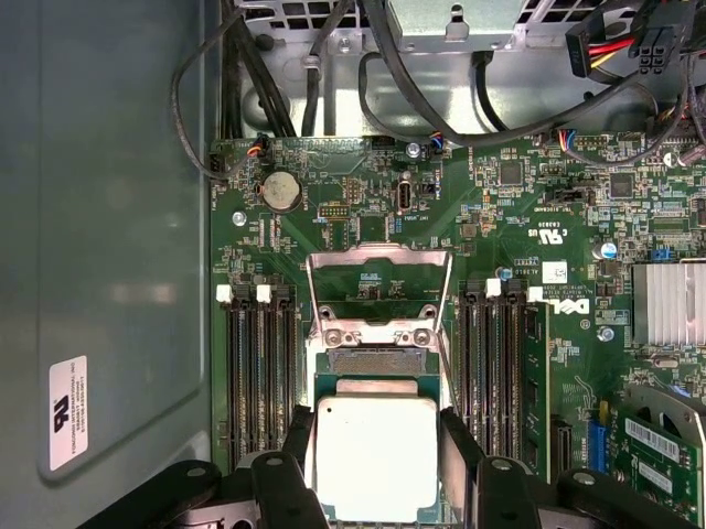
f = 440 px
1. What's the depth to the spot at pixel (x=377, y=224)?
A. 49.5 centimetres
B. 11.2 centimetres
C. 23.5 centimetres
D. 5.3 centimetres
C
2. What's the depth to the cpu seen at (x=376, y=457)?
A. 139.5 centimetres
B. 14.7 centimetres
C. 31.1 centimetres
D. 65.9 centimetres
B
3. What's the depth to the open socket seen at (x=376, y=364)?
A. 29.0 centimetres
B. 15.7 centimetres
B
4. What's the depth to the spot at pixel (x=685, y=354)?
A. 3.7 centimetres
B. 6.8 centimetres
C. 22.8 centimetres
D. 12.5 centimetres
C
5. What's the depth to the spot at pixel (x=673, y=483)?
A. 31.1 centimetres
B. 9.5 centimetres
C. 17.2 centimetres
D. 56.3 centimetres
C
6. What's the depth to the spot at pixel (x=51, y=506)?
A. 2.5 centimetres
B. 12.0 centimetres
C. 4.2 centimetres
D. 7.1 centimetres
B
